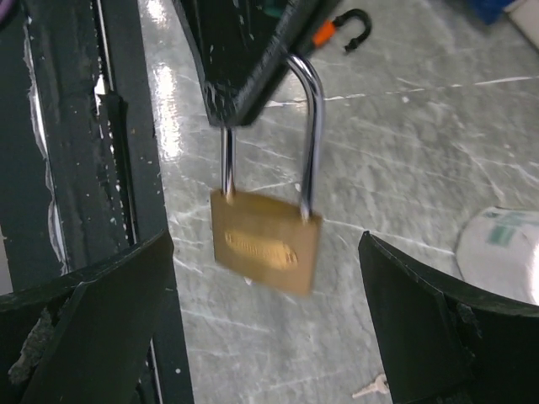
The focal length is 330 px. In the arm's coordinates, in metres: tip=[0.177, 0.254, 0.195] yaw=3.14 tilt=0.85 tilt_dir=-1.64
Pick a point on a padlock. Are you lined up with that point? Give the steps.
Padlock: pixel (266, 236)
Where the gripper would land if lowered vertically: (263, 240)
Offset right in the picture: about 0.001 m
Offset up in the picture: about 0.002 m
Picture right, in the arm's axes = (cos(yaw), sin(yaw)) = (cos(3.14), sin(3.14)) = (-1.000, 0.002)
Picture up, in the arm's axes = (-sin(yaw), cos(yaw)) = (-0.002, -1.000)
Move = offset right * picture right + offset up * picture up = 0.001 * (-1.000, 0.002) + 0.002 * (-0.002, -1.000) = (-0.001, -0.002) m
Goal = tip + move = (0.177, 0.254) + (-0.001, -0.002) = (0.176, 0.252) m
Length of the move = sqrt((-0.001)^2 + (-0.002)^2) = 0.002 m
Lined up (within 0.02 m)? 0.002 < 0.02, so yes
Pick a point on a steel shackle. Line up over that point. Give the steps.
Steel shackle: pixel (301, 67)
Where the gripper would land if lowered vertically: (263, 240)
Offset right in the picture: about 0.013 m
Offset up in the picture: about 0.066 m
Picture right, in the arm's axes = (cos(yaw), sin(yaw)) = (cos(3.14), sin(3.14)) = (-1.000, 0.002)
Picture up, in the arm's axes = (-sin(yaw), cos(yaw)) = (-0.002, -1.000)
Move = offset right * picture right + offset up * picture up = 0.013 * (-1.000, 0.002) + 0.066 * (-0.002, -1.000) = (-0.013, -0.066) m
Goal = tip + move = (0.177, 0.254) + (-0.013, -0.066) = (0.164, 0.188) m
Length of the move = sqrt((-0.013)^2 + (-0.066)^2) = 0.067 m
Lined up before the move (within 0.02 m)? 0.067 >= 0.02, so no
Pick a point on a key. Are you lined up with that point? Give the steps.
Key: pixel (379, 386)
Where the gripper would land if lowered vertically: (263, 240)
Offset right in the picture: about 0.125 m
Offset up in the picture: about -0.187 m
Picture right, in the arm's axes = (cos(yaw), sin(yaw)) = (cos(3.14), sin(3.14)) = (-1.000, 0.002)
Picture up, in the arm's axes = (-sin(yaw), cos(yaw)) = (-0.002, -1.000)
Move = offset right * picture right + offset up * picture up = 0.125 * (-1.000, 0.002) + (-0.187) * (-0.002, -1.000) = (-0.125, 0.187) m
Goal = tip + move = (0.177, 0.254) + (-0.125, 0.187) = (0.052, 0.441) m
Length of the move = sqrt((-0.125)^2 + 0.187^2) = 0.225 m
Lined up (within 0.02 m)? 0.225 >= 0.02, so no
